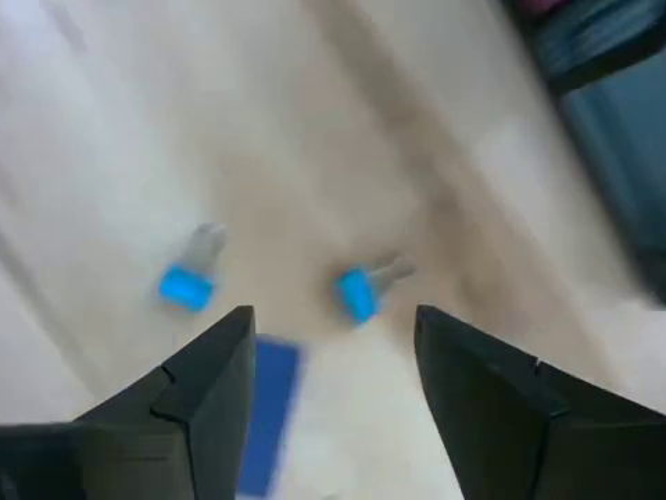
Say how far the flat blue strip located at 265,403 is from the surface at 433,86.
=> About 4.5 inches.
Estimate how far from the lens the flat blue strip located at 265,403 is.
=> About 5.7 inches.
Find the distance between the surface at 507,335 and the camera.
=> About 6.2 inches.
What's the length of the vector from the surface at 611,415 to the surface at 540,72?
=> About 4.8 inches.
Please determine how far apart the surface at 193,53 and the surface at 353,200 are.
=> About 2.6 inches.
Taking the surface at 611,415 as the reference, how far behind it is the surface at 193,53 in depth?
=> About 2.8 inches.
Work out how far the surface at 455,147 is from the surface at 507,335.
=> About 2.6 inches.
